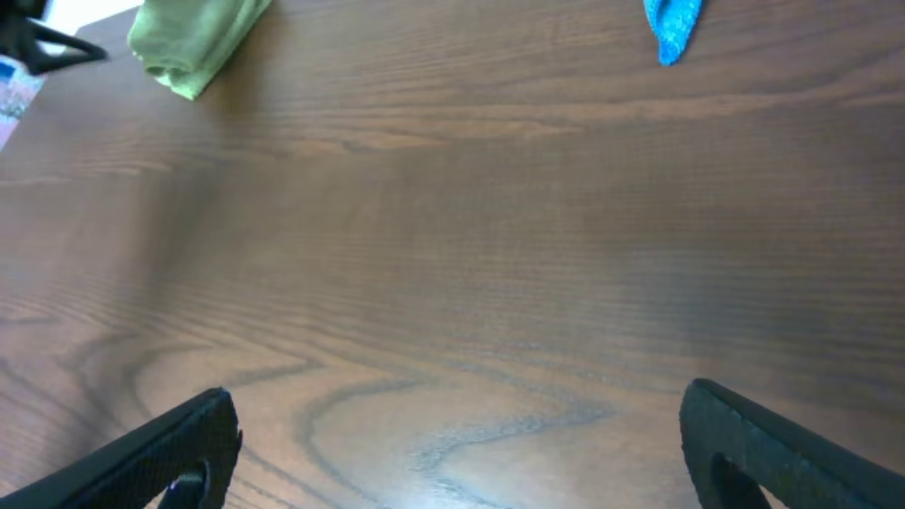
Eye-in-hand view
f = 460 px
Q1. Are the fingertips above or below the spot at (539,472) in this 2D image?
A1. The fingertips appear above the spot at (539,472) in the 2D image.

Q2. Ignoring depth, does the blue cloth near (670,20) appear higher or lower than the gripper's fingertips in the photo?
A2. In the photo, the blue cloth near (670,20) appears higher than the gripper's fingertips.

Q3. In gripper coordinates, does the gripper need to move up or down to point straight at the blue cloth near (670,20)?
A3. Go up.

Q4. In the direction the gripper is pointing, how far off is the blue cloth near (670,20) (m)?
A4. 0.261 m from the fingertips.

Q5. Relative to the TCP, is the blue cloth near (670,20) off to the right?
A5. Yes

